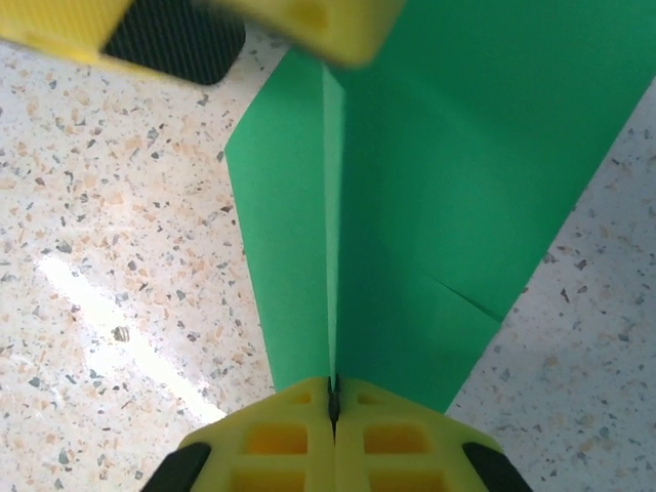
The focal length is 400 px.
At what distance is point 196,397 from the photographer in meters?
0.115

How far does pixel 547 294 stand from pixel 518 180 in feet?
0.112

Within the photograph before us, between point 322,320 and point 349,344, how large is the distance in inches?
0.40

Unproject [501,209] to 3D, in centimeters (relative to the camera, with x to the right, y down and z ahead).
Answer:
(4.9, -1.2, 11.4)

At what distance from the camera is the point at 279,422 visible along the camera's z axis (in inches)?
2.79

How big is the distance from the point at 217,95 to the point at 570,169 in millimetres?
104

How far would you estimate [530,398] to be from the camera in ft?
0.377

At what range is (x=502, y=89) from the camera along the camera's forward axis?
0.113 m

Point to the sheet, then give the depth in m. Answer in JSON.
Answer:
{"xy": [461, 154], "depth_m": 0.113}

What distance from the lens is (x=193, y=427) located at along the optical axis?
0.377 feet

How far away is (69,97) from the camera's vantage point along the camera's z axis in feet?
0.383

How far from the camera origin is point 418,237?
11.3 centimetres

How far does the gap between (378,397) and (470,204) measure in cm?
6.2

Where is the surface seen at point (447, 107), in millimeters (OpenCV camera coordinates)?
(33, -41, 113)

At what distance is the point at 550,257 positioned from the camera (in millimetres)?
116
